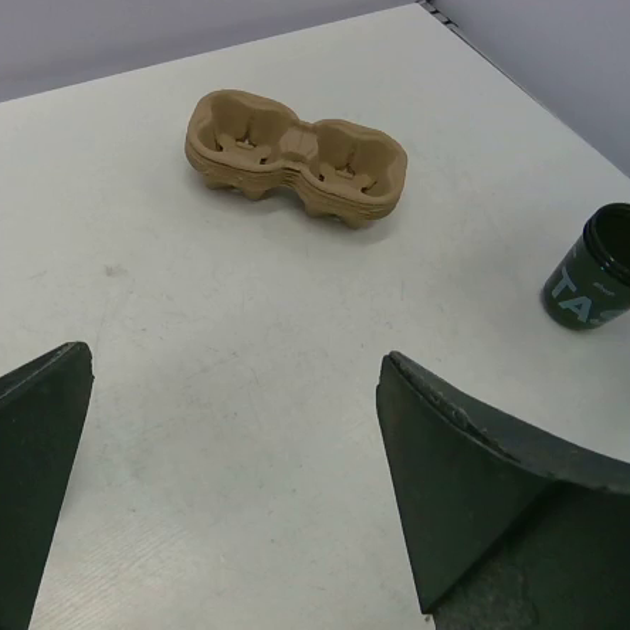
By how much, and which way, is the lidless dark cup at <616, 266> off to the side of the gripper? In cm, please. 30.5 right
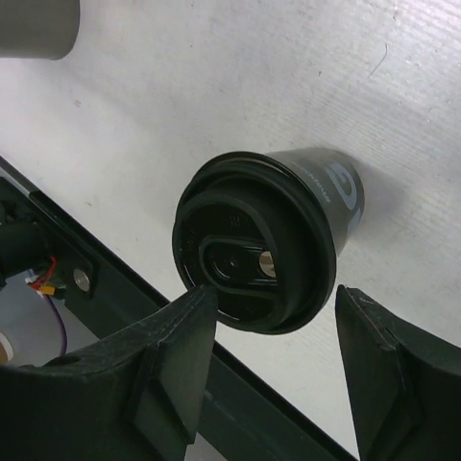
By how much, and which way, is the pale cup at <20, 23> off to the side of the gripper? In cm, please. 19.9 left
